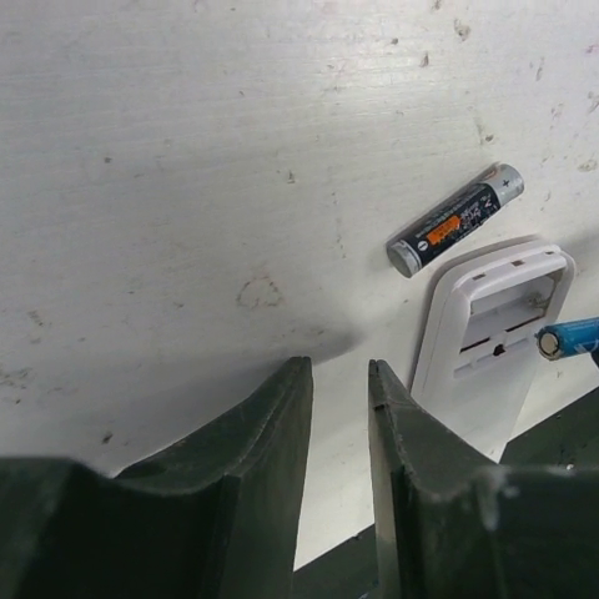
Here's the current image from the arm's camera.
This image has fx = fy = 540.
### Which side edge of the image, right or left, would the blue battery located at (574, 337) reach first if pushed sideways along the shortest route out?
right

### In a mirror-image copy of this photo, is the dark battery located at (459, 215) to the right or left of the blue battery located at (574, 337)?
right

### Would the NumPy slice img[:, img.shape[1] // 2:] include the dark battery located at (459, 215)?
yes

